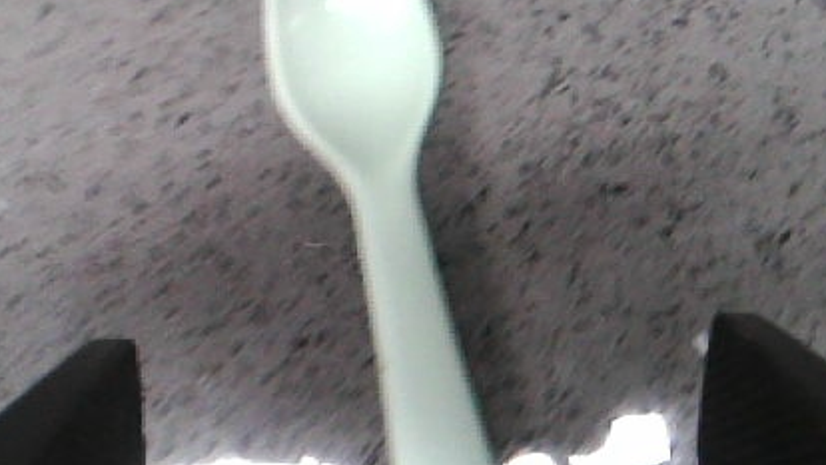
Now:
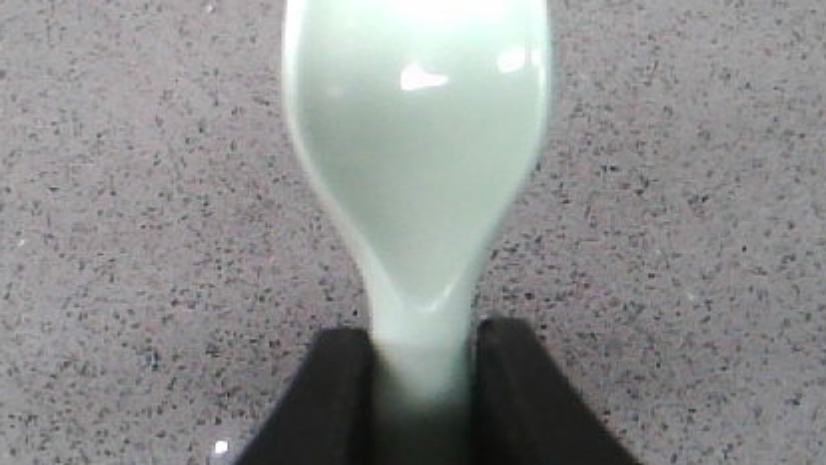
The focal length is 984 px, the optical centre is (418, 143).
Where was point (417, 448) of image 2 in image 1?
moved
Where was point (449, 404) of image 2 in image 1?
moved
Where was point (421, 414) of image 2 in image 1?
moved
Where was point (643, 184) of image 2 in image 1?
[672, 213]
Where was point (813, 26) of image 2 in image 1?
out of view
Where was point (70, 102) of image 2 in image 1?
out of view
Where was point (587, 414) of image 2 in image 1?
on the gripper
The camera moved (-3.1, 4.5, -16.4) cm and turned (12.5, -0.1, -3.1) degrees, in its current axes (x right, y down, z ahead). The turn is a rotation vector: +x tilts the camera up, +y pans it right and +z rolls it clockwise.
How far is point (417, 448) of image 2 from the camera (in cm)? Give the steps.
In image 1: it moved, so can't triangulate
Estimated depth ≈ 11.2 cm
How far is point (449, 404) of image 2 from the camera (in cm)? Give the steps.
In image 1: it moved, so can't triangulate
Estimated depth ≈ 11.3 cm
